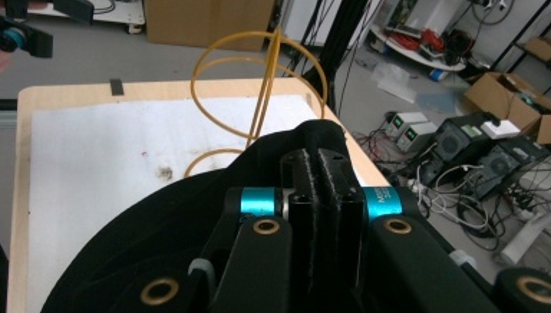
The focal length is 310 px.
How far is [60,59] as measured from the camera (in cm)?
155.6

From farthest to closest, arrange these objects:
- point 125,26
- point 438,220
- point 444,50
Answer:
point 444,50 > point 125,26 > point 438,220

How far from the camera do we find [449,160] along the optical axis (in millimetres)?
1511

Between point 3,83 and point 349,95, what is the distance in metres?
1.862

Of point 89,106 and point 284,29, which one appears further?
point 284,29

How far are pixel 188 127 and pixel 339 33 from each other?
108.5 cm

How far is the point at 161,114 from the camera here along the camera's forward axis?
56.1 cm

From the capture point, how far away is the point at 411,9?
2819 millimetres

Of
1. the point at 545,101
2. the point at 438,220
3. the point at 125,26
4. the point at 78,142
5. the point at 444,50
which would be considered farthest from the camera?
the point at 444,50

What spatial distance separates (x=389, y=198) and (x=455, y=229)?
1.709 metres

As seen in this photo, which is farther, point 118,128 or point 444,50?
point 444,50

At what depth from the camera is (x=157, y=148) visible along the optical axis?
1.657 feet

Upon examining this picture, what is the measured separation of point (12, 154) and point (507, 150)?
2.091 metres

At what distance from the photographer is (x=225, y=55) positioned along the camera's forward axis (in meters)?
2.028

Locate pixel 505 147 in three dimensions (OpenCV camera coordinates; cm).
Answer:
(111.9, -4.5, 148.8)

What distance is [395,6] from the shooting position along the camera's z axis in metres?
2.720

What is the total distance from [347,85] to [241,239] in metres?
2.296

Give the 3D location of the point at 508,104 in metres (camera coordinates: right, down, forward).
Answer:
(1.639, -0.368, 2.154)

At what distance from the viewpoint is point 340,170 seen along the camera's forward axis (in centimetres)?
9.2

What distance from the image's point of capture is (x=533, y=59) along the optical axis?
265.4 centimetres

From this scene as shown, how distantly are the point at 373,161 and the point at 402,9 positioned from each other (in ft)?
6.095

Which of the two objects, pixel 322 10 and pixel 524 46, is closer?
pixel 322 10

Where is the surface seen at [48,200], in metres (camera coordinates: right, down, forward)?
(-0.290, 0.056, 0.399)
